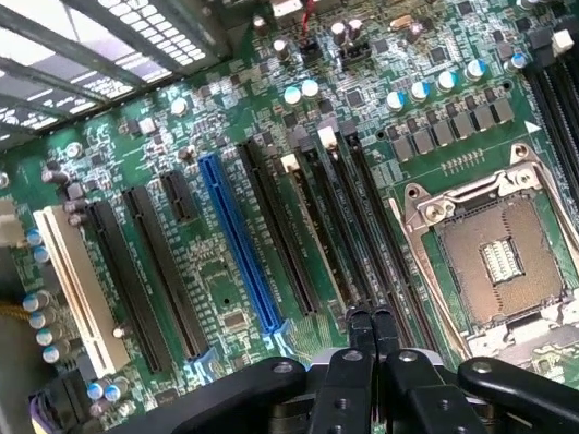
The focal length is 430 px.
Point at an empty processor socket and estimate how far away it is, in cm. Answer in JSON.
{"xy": [502, 264], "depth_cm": 21.1}
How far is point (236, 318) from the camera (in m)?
0.215
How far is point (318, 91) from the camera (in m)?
0.212
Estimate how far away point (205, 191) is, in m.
0.215
